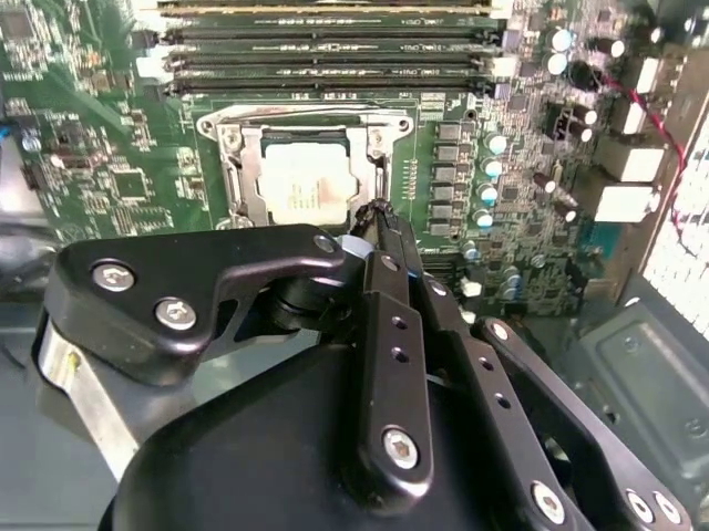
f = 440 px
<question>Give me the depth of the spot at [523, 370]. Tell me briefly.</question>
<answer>Approximately 0.109 metres.</answer>
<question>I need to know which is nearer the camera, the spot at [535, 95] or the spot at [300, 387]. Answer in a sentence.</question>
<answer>The closer one is the spot at [300, 387].</answer>
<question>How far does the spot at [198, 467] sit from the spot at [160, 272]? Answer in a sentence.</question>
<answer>It's about 0.038 metres.</answer>
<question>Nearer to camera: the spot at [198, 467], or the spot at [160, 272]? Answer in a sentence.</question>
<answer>The spot at [198, 467] is closer.</answer>
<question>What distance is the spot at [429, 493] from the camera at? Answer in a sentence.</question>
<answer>The camera is 0.068 metres from the spot at [429, 493].</answer>
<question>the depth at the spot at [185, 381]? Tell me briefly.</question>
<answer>0.077 metres from the camera.</answer>
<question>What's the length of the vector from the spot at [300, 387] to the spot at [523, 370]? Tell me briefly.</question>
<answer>approx 0.060 metres</answer>
